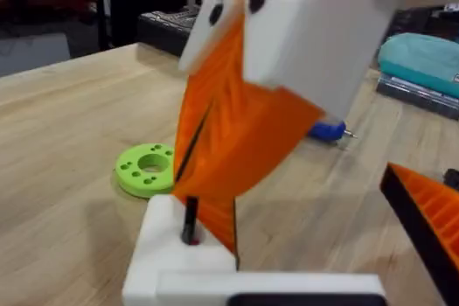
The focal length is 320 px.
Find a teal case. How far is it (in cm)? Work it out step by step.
Position in the image: (425, 59)
Endpoints: (429, 87), (445, 39)
Apparent size = √((445 − 429)² + (87 − 39)²) = 51 px
Physical size ≈ 11.4 cm
Depth = focal length × physical size / apparent size = 320 × 11.4 / 51 = 71.5 cm
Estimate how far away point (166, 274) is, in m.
0.103
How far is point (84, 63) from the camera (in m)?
0.631
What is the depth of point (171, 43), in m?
0.719
